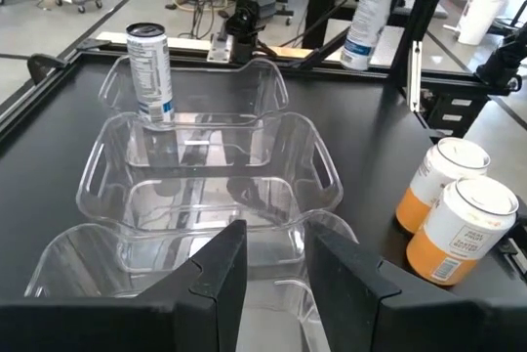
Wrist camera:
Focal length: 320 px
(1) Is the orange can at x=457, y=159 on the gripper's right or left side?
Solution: Hmm, right.
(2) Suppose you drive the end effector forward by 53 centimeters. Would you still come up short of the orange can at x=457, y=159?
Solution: No.
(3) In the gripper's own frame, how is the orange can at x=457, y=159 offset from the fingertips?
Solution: Move the gripper 20.9 centimeters right, 4.0 centimeters down and 22.8 centimeters forward.
